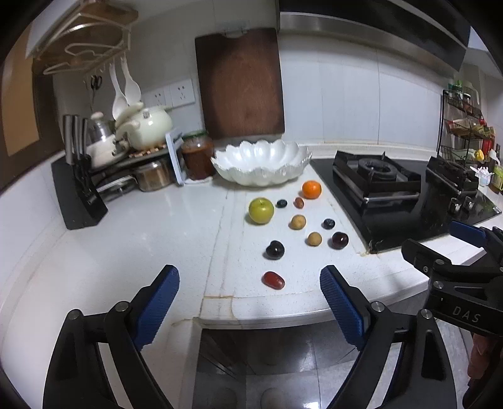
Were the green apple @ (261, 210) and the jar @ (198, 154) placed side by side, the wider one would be the jar.
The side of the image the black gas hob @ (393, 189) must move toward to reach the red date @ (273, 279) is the left.
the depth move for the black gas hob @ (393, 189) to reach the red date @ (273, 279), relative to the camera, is closer
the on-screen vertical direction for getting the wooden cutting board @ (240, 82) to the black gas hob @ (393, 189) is down
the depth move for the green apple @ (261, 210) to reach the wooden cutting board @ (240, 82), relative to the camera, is farther
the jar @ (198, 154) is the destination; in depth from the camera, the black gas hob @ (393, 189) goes farther
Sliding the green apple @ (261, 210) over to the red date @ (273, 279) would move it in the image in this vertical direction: down.
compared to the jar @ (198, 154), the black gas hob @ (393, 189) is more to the right in this shot.
